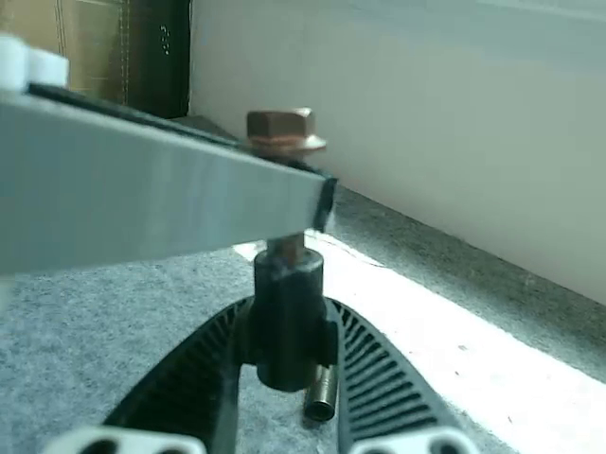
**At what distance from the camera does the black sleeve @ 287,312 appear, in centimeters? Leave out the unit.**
10.6

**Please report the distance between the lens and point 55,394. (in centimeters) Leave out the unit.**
24.7

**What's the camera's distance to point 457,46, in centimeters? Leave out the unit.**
44.9

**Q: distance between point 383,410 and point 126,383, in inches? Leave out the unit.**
9.0

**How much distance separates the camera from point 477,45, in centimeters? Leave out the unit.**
43.7

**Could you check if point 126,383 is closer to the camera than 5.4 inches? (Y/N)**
N

